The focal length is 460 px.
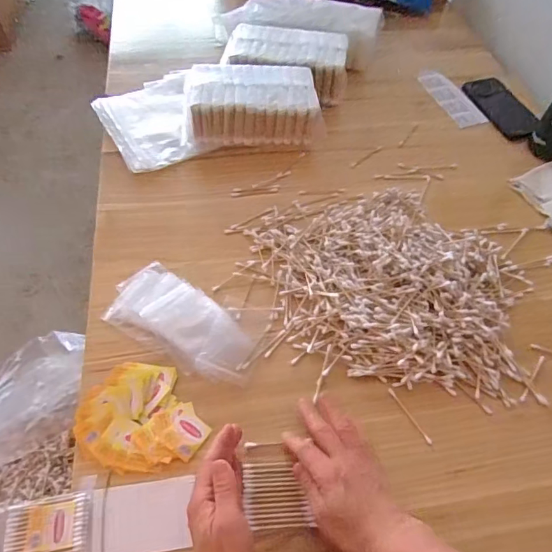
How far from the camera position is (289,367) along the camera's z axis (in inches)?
20.82

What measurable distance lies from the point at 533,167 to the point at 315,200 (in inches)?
12.99

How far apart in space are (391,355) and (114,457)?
311 mm

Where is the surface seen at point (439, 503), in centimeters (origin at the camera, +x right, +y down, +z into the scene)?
(16.2, 22.6, 45.6)

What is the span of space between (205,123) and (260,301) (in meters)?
0.299

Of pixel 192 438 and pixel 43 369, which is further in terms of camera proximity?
pixel 43 369

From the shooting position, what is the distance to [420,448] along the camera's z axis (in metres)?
0.477

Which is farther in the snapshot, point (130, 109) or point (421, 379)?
point (130, 109)

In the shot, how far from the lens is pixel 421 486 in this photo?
1.528ft

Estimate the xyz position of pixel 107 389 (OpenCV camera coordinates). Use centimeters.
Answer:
(-18.1, 12.2, 49.3)

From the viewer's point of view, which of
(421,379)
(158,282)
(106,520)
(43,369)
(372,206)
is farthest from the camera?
(43,369)

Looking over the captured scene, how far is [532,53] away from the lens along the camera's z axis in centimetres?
84.0

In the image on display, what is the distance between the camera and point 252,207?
0.656m

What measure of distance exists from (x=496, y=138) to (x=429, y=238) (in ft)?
0.863

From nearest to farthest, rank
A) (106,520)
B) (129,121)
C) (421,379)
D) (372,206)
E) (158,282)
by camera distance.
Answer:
(106,520), (421,379), (158,282), (372,206), (129,121)

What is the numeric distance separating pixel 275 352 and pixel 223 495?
18.0cm

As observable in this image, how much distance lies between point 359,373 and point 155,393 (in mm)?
224

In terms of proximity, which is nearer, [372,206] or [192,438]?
[192,438]

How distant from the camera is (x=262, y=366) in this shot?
20.55 inches

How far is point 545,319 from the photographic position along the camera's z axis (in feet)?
1.831

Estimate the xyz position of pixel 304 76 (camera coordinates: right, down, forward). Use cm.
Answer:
(4.4, -30.9, 70.9)

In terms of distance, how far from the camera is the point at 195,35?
919mm

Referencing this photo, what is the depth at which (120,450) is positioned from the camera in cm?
46.1
